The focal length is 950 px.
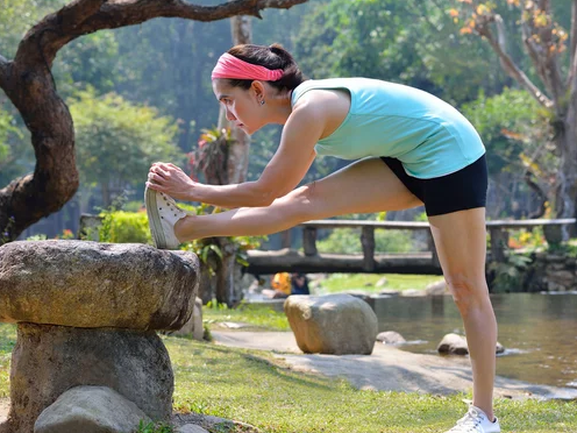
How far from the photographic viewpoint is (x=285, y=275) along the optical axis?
27479mm

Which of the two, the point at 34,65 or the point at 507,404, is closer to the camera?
the point at 507,404

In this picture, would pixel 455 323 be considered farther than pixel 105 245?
Yes

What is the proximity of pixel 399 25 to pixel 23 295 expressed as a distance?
40.6m

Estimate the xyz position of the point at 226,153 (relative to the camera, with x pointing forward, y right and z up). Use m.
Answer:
(15.09, -0.99, 1.01)

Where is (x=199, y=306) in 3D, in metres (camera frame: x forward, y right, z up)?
(10.26, -0.96, -0.97)

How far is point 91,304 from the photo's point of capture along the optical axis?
4.00m

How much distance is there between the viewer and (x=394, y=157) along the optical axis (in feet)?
14.0

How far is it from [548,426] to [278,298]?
20108mm

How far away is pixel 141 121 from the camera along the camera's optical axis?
139 ft

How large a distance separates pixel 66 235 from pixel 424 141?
477 inches

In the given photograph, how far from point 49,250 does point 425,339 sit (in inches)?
375

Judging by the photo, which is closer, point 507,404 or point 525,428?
point 525,428

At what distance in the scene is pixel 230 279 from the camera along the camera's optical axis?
49.6 ft

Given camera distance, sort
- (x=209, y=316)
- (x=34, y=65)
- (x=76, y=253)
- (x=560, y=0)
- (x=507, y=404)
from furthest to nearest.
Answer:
(x=560, y=0) > (x=209, y=316) > (x=34, y=65) > (x=507, y=404) > (x=76, y=253)

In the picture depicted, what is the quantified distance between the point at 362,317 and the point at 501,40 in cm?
1810

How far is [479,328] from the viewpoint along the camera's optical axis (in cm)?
429

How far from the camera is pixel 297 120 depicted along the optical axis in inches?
157

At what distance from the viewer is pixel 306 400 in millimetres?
6124

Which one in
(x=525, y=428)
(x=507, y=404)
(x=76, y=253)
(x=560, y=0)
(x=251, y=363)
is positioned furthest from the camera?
(x=560, y=0)

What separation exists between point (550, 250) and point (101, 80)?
29386 millimetres

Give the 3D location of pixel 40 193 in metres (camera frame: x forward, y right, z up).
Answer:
(10.98, -2.87, 0.26)

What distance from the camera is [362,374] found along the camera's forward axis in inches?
329
